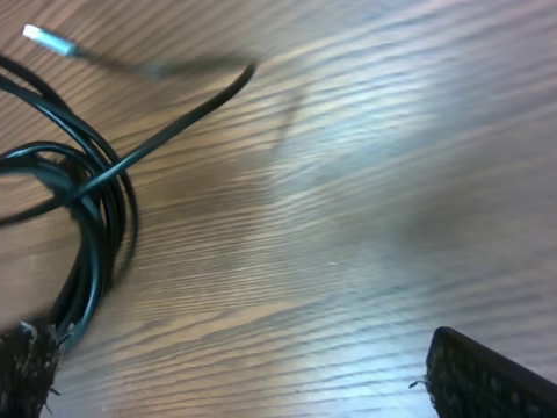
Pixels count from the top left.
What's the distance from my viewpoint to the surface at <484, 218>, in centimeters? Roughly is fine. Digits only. 23
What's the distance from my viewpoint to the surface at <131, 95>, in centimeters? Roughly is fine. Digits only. 28
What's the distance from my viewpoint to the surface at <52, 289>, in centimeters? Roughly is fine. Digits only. 35
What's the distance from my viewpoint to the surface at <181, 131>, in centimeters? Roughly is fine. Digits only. 27
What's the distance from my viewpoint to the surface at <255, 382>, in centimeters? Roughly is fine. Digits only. 30
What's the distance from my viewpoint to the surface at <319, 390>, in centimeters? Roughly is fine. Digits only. 28
